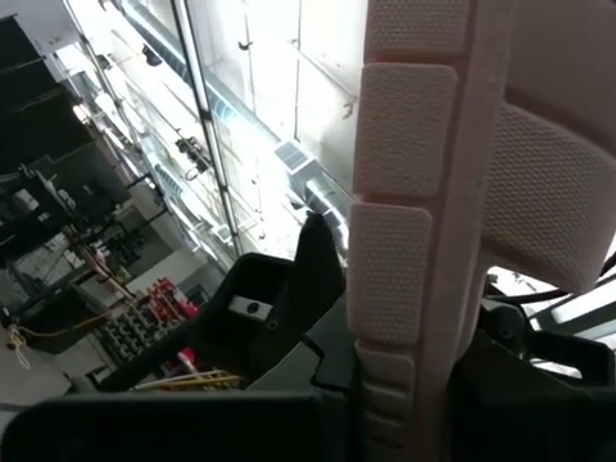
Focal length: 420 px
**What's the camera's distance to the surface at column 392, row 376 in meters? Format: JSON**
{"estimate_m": 0.069}

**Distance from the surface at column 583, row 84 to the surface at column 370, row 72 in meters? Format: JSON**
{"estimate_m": 0.035}

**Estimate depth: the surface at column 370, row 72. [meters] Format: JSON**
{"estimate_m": 0.065}

